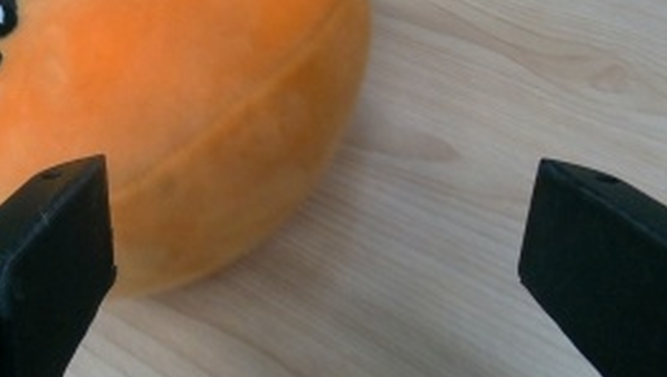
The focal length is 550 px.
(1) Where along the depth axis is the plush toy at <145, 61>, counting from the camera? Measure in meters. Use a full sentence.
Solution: The plush toy at <145, 61> lies at roughly 0.125 meters from the camera.
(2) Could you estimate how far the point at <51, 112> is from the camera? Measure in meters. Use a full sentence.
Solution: The z-distance from the camera to the point at <51, 112> is 0.105 meters.
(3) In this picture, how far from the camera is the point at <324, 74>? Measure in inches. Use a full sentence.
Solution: Along the camera's viewing axis, the point at <324, 74> is 5.9 inches out.
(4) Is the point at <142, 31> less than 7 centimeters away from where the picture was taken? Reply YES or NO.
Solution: NO.
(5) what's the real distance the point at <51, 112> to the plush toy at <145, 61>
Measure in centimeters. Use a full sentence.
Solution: The straight-line distance between the point at <51, 112> and the plush toy at <145, 61> is 2.8 centimeters.
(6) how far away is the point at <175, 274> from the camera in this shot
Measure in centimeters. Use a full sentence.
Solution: From where the picture was taken, the point at <175, 274> is about 15.0 centimeters away.
